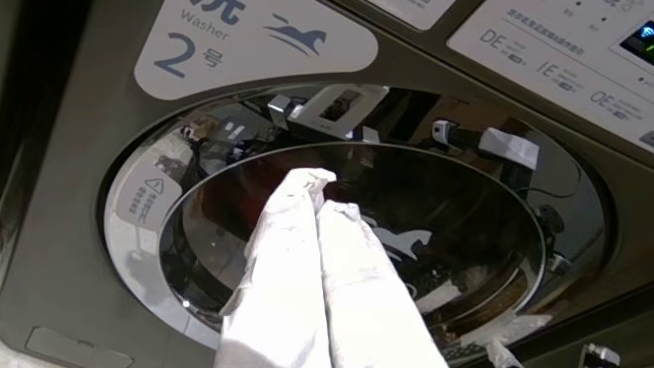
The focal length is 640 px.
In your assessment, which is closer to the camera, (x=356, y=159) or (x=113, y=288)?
(x=356, y=159)

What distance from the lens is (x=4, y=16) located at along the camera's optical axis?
526 millimetres

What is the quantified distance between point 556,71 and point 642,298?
1.516 ft

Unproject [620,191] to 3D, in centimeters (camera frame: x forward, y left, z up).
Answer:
(60.6, -25.9, -0.8)

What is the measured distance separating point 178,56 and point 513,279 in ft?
1.496

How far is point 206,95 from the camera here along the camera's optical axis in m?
0.539

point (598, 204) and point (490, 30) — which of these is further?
point (598, 204)

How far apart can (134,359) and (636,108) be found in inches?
32.42

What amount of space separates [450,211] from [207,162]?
243 millimetres

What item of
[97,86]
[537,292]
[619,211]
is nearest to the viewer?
[97,86]

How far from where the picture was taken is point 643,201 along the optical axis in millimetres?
616

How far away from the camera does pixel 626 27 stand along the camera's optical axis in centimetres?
45.3

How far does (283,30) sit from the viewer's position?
1.571ft

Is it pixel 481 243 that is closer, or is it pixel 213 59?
pixel 213 59

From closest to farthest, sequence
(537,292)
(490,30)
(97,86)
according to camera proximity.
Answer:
(490,30) < (97,86) < (537,292)

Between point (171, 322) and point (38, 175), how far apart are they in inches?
11.07

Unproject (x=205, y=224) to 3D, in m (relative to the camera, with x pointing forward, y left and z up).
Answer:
(0.701, 0.138, -0.045)

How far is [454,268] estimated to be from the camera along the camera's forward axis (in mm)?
740

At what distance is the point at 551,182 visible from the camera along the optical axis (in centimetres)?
60.4

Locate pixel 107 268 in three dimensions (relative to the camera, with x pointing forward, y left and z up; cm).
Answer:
(78.8, 28.4, -10.7)

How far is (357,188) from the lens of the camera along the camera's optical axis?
0.628 m

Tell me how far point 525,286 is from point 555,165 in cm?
20.8

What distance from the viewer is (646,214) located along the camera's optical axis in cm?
63.4
